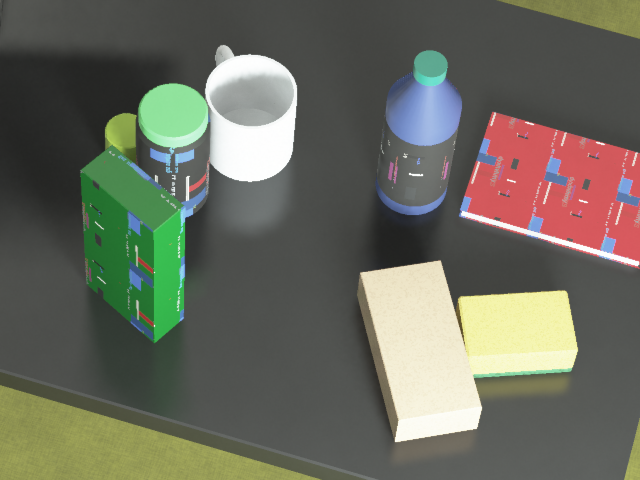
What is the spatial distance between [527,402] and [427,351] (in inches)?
4.21

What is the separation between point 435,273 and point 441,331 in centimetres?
6.2

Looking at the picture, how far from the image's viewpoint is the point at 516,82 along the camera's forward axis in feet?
7.664

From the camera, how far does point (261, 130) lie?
2.185 metres

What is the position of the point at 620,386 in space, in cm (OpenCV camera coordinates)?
(27.6, 13.5, 215.8)

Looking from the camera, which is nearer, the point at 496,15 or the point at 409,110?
the point at 409,110

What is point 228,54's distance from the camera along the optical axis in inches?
88.12

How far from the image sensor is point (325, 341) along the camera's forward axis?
2165 mm

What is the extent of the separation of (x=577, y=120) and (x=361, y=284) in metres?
0.309

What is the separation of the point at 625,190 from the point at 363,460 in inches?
15.24

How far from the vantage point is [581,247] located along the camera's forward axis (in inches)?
87.81

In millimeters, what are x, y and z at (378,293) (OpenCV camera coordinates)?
(53, 49, 2147)

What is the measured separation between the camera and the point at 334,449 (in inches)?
82.93

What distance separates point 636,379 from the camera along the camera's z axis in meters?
2.163

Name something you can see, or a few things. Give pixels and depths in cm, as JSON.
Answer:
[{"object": "bottle", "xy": [418, 137], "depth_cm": 213.6}, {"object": "jar", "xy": [175, 142], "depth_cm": 211.7}]

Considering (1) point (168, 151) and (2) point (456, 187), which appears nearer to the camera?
(1) point (168, 151)

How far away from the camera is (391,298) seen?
2.145m
